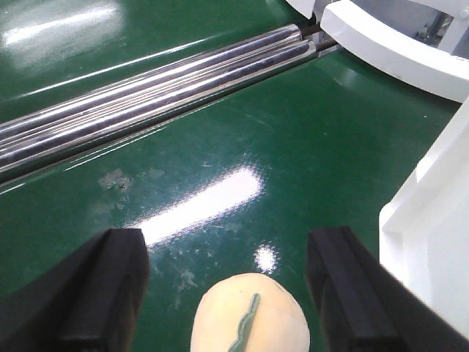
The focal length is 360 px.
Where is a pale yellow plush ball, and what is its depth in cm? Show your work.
Pixel: (279, 330)
Opposite edges: (196, 312), (302, 312)
Size in pixels = 302 - 196 = 106 px
True size ~ 7.2 cm
Distance from the camera = focal length * true size / size in pixels = 360 * 7.2 / 106 = 24.5 cm
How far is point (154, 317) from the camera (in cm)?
29.6
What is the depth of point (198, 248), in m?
0.330
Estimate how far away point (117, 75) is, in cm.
47.8
